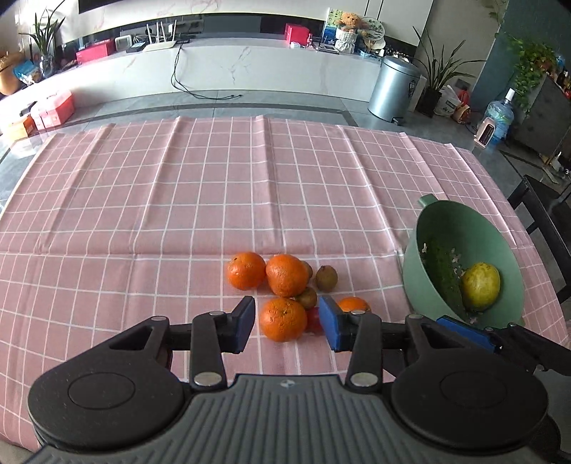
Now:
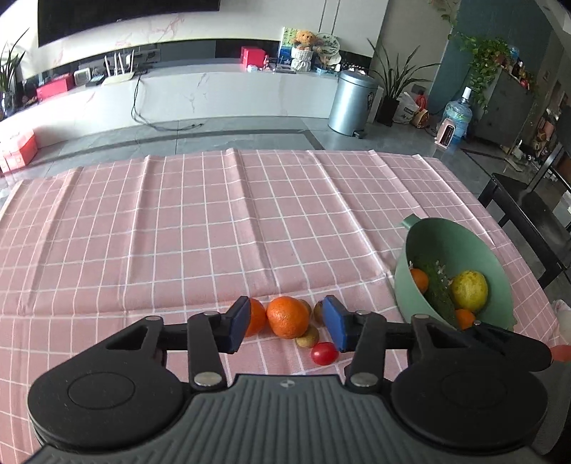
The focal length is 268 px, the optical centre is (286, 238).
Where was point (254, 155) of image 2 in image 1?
[283, 124]
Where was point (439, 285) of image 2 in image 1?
[450, 271]
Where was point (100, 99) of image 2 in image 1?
[140, 64]
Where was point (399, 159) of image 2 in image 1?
[430, 145]
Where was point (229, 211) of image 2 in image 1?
[250, 172]
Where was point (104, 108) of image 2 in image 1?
[143, 73]
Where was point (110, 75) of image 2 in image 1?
[151, 42]
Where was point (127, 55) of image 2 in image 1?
[170, 24]
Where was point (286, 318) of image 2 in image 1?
[283, 274]
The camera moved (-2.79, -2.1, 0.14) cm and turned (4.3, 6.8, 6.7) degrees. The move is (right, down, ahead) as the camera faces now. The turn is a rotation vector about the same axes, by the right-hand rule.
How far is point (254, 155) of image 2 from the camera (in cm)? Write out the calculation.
In image 1: (283, 124)
Lens distortion: too large to triangulate
Estimated depth: about 52.4 cm
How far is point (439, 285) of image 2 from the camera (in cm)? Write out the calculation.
In image 1: (450, 271)
Lens distortion: too large to triangulate
Estimated depth: about 31.8 cm
